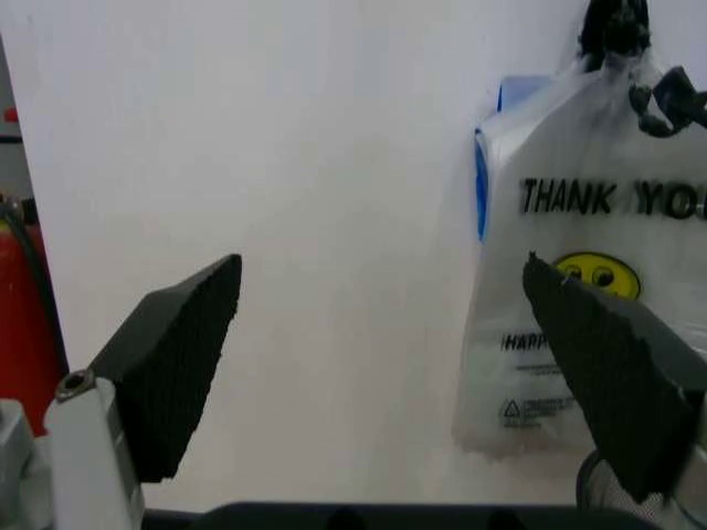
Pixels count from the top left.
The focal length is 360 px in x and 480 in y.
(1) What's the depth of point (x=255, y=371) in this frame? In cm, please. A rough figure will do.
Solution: That's 54 centimetres.
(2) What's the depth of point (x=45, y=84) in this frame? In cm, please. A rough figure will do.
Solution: That's 49 centimetres.
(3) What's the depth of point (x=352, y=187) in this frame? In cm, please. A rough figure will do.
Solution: That's 48 centimetres.
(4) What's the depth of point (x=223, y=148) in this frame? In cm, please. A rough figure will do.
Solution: That's 48 centimetres.
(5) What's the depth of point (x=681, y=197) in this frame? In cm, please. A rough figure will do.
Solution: That's 39 centimetres.
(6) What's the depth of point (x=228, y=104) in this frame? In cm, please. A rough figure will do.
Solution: That's 47 centimetres.
